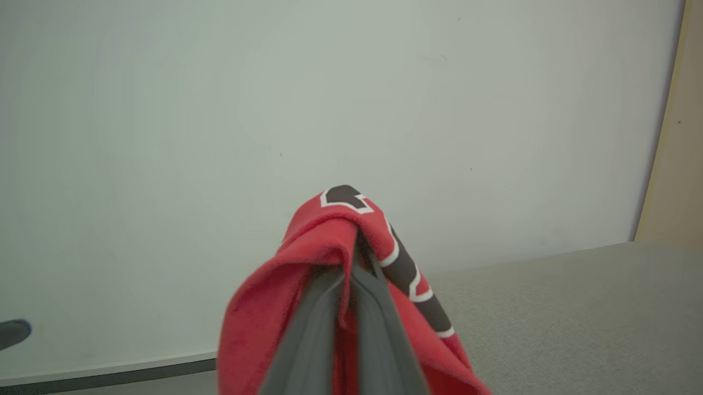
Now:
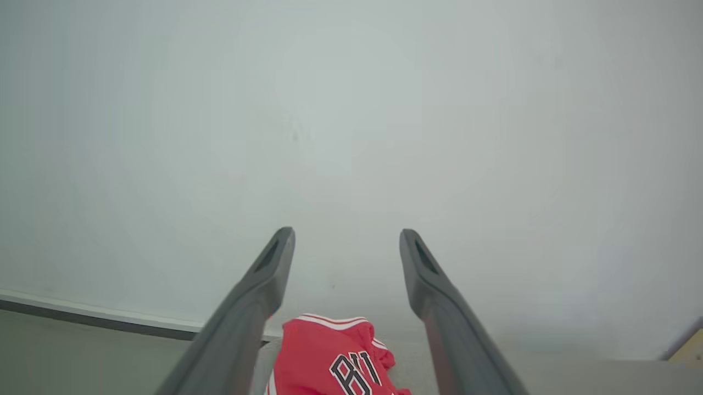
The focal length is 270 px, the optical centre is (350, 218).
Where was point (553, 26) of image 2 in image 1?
[400, 34]
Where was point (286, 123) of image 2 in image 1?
[242, 137]
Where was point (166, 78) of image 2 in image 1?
[137, 125]
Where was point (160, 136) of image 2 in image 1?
[138, 172]
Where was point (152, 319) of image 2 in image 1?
[155, 353]
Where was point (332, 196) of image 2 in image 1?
[291, 185]
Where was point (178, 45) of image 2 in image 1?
[144, 98]
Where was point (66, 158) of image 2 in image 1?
[51, 214]
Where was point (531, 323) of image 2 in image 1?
[468, 244]
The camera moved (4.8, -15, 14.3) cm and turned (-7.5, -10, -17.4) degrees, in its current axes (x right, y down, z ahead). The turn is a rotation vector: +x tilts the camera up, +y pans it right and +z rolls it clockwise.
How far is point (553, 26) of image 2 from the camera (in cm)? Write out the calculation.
In image 1: (400, 34)
Lens distortion: too large to triangulate
Estimated depth ≈ 39.5 cm
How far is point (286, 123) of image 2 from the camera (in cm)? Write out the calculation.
In image 1: (242, 137)
Lens distortion: small
Without the rotation = (242, 137) rotated by (7.5, 10, 17.4) degrees = (323, 79)
Shift in y = 79 - 123 = -44 px
Pixels from centre = 79 - 218 = -139 px
Depth = (focal length × move down - pixels from centre × move ahead) / shift = (270 × (-15) - (-139) × 14.3) / (-44) = (-4050 - (-1987.7)) / (-44) = -2062.3 / (-44) = 46.9 cm
